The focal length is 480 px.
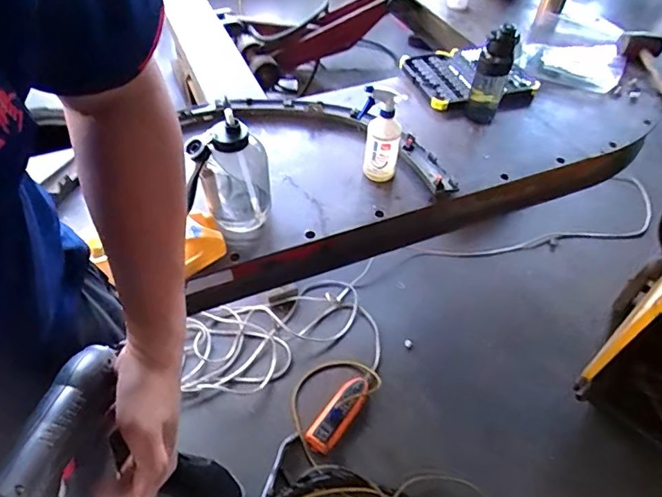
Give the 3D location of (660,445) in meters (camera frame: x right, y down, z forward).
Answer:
(0.768, 0.460, 1.158)

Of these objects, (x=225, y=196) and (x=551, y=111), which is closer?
(x=225, y=196)

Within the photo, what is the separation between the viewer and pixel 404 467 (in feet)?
3.905

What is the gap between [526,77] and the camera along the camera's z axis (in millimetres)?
1380

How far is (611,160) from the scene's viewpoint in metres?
1.276

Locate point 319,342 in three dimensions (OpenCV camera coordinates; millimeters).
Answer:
(-34, 280, 1422)

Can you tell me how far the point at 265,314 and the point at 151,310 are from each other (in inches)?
39.74

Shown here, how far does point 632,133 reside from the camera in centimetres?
128.2

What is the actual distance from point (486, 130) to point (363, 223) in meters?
0.447

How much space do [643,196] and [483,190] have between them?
3.431 ft

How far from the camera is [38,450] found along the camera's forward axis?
34.3 centimetres

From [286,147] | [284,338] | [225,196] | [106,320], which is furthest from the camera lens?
[284,338]

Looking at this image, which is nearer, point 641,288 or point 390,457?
point 390,457

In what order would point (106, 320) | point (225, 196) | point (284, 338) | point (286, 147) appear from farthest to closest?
point (284, 338) > point (286, 147) > point (225, 196) > point (106, 320)

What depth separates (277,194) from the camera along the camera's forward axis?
105.4cm

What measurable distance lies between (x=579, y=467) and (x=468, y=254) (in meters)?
0.703

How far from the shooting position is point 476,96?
1.270 meters

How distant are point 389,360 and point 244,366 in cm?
41.7

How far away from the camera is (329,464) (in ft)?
3.836

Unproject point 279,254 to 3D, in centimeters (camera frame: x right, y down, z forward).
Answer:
(-10.7, 1.2, 98.0)

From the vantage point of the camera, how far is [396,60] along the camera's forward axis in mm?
2422

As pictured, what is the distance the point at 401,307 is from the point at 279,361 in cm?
42.3
